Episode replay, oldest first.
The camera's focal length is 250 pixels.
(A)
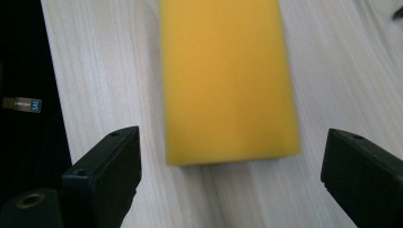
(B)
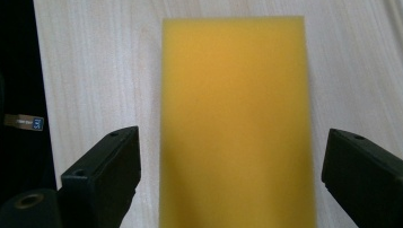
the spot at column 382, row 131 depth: 5 inches.
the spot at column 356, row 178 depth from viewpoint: 3 inches.
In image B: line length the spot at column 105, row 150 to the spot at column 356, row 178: 3 inches.
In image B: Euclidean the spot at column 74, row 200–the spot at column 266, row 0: 6 inches.
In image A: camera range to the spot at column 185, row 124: 5 inches.
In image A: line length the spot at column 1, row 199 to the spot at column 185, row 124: 8 inches.
